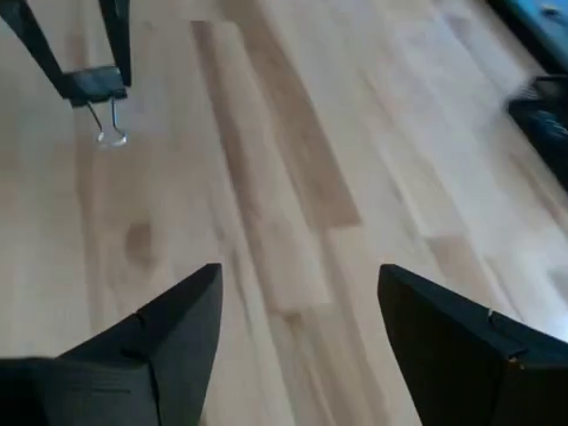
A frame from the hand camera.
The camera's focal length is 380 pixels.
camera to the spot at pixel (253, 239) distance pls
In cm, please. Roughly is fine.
Around 25 centimeters.
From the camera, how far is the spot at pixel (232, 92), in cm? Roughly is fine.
Around 31 centimeters.
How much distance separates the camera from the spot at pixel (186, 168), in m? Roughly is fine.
Around 0.26 meters.
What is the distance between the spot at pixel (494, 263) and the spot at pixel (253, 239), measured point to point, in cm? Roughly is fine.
Around 18 centimeters.
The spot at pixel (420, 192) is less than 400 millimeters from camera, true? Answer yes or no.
Yes.
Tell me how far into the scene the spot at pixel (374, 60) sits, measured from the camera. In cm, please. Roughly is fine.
Around 39 centimeters.
